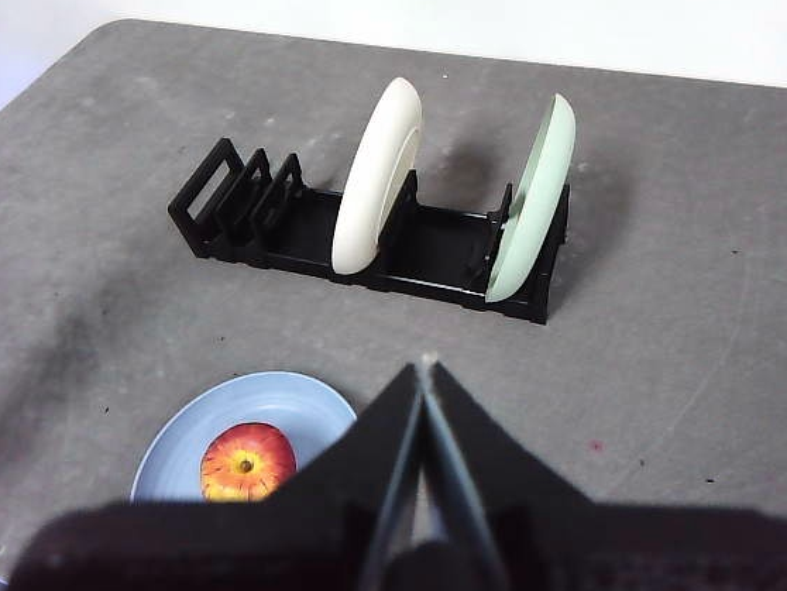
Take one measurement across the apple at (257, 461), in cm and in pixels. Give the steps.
Physical span ≈ 7.3 cm
Opposite edges: (201, 463), (296, 460)
Span in pixels = sqrt((296 - 201)^2 + (463 - 460)^2) = 95 px
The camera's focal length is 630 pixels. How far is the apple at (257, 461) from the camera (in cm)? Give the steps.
Distance from the camera = focal length * physical span / span in pixels = 630 * 7.3 / 95 = 48.4 cm
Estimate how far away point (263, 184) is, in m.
0.74
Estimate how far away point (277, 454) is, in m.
0.51
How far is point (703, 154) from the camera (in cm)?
73.4
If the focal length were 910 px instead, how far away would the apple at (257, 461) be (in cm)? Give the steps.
Distance from the camera = focal length * physical span / span in pixels = 910 * 7.3 / 95 = 69.9 cm
